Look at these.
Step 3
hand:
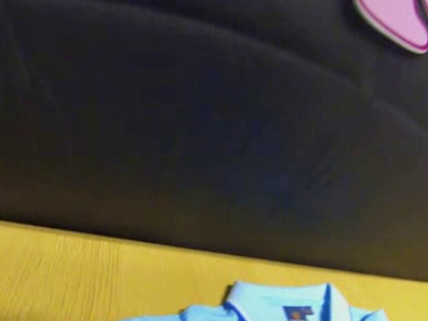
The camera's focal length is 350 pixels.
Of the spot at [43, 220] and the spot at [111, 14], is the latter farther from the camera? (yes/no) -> No.
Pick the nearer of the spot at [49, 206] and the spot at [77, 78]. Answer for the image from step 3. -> spot at [77, 78]
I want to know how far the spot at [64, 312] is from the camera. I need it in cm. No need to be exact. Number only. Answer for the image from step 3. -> 22
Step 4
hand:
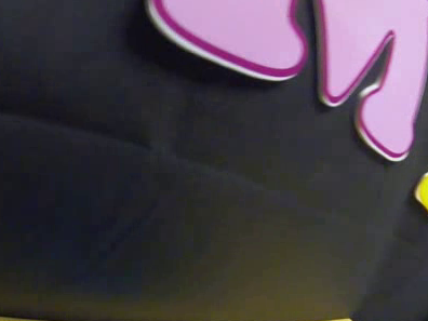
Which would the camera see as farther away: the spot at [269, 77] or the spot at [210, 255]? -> spot at [210, 255]
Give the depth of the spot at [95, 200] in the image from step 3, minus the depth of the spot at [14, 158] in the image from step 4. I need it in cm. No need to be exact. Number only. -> 15
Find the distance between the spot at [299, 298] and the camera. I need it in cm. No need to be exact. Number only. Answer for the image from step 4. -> 44
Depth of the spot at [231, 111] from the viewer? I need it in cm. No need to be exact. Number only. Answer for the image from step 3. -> 29
